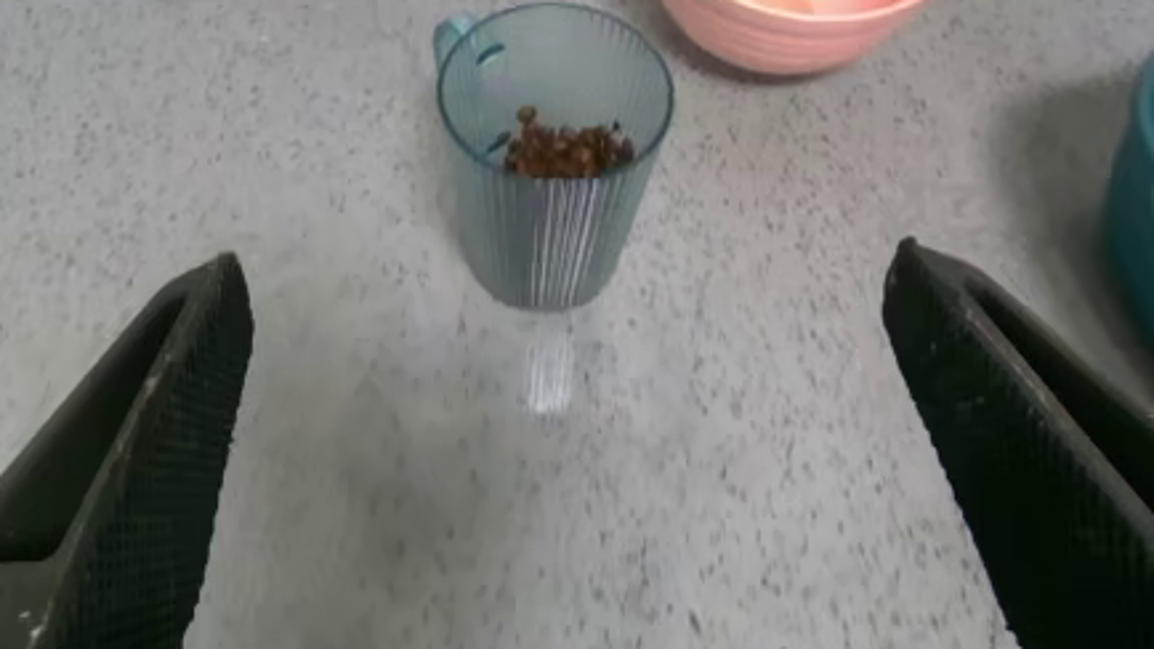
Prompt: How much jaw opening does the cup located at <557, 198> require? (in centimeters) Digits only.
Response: 7.4

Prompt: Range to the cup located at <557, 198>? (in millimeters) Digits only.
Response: 295

